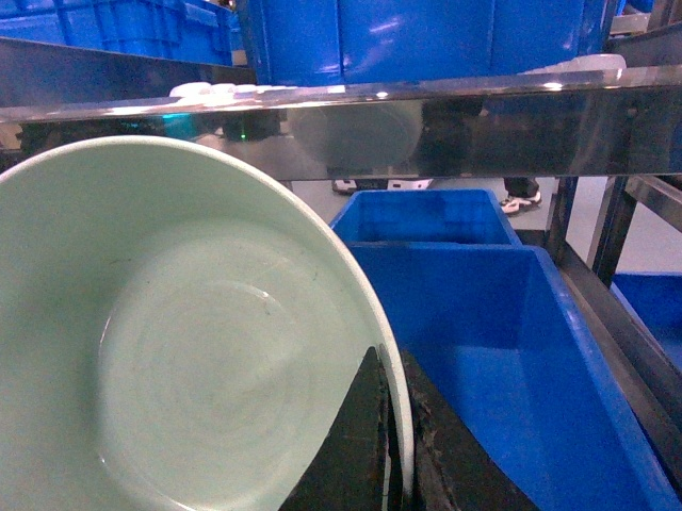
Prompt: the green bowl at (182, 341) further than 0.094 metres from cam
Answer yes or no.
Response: Yes

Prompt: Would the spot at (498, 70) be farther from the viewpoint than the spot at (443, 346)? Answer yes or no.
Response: No

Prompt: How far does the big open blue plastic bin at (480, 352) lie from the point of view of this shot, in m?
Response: 0.660

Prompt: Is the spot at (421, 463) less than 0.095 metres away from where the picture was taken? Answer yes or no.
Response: Yes

